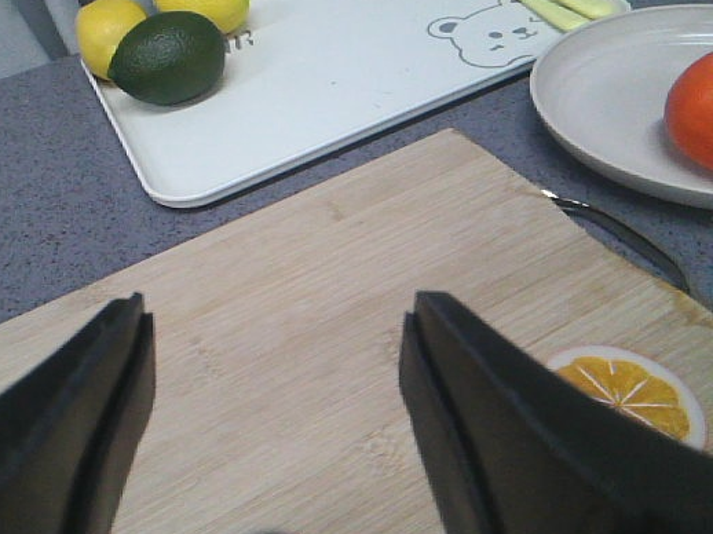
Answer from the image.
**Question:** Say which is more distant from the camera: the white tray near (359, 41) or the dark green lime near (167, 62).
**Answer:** the white tray

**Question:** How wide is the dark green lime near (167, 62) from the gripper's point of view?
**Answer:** 7.4 cm

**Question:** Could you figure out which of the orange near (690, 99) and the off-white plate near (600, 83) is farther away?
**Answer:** the off-white plate

